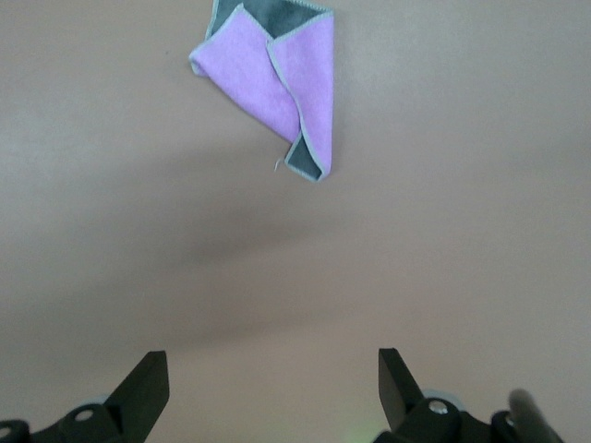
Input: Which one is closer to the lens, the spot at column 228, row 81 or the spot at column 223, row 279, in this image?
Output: the spot at column 228, row 81
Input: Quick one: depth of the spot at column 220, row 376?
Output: 0.573 m
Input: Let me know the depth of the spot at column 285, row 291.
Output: 0.526 m
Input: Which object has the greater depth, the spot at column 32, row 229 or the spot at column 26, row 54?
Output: the spot at column 32, row 229
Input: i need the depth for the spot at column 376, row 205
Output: 0.486 m
